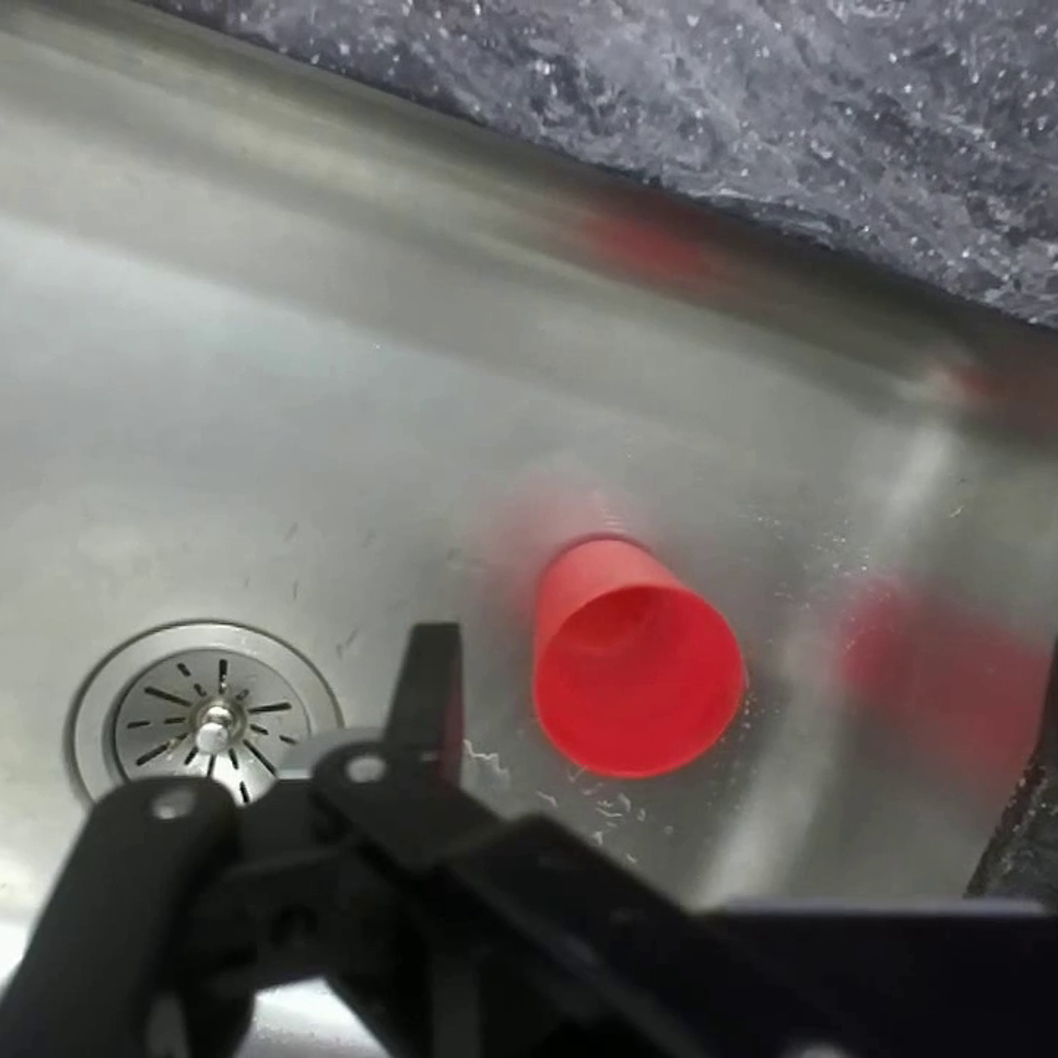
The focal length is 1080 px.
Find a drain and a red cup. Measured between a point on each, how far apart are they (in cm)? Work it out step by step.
Drain: pixel (206, 695), depth ≈ 47.5 cm
Red cup: pixel (638, 673), depth ≈ 44.1 cm
Gap in the image plane ≈ 18.8 cm
Depth gap = 47.5 - 44.1 = 3.4 cm
Distance = sqrt(gap in the image plane^2 + depth gap^2) = sqrt(18.8^2 + 3.4^2) = 19.1 cm
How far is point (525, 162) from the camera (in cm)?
29.3
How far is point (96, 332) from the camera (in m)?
0.420
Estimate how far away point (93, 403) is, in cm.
42.9
